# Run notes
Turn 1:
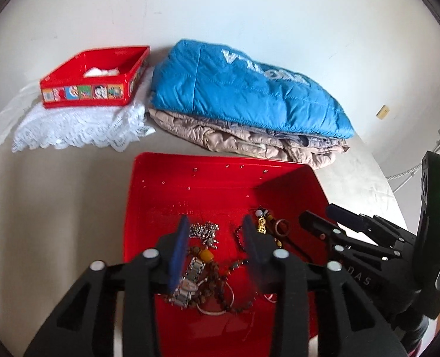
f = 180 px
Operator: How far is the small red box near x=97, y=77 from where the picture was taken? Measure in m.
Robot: The depth is 0.236 meters.
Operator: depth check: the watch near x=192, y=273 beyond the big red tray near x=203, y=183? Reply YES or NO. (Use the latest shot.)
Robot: NO
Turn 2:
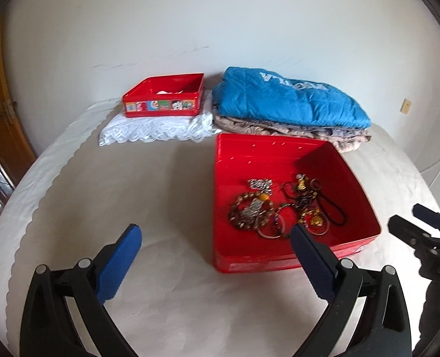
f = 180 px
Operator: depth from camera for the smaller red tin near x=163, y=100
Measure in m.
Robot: The depth is 0.443 meters.
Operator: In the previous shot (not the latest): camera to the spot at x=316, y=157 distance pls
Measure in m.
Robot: Close to 0.364 meters.
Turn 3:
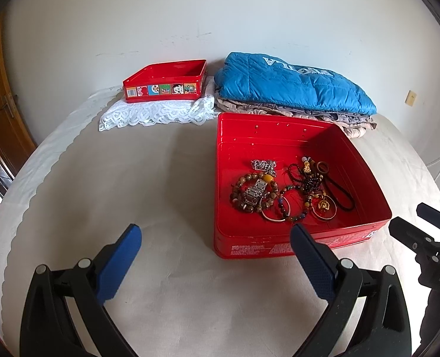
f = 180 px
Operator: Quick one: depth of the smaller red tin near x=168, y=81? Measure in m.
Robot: It's about 0.414 meters away.
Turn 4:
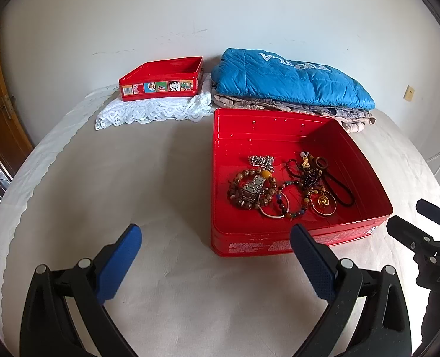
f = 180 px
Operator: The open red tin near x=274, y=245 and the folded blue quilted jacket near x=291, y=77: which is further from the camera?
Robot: The folded blue quilted jacket, I'd say.
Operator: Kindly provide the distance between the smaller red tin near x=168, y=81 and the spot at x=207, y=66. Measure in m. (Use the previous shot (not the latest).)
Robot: Looks like 0.261 meters.
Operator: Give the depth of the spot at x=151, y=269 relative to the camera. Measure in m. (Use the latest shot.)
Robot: Close to 0.185 meters.
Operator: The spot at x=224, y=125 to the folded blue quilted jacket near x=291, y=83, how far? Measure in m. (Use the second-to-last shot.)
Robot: I get 0.228 meters.
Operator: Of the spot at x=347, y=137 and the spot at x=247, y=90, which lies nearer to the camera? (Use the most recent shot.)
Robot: The spot at x=347, y=137 is nearer the lens.
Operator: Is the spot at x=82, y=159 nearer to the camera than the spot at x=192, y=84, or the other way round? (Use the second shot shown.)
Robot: The spot at x=82, y=159 is in front.
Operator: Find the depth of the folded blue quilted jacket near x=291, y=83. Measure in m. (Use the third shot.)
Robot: It's about 0.379 meters away.
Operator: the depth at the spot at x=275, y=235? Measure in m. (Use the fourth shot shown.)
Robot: That's 0.155 meters.
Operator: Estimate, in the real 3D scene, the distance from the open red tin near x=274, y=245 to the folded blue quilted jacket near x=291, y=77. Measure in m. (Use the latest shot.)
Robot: Roughly 0.396 meters.
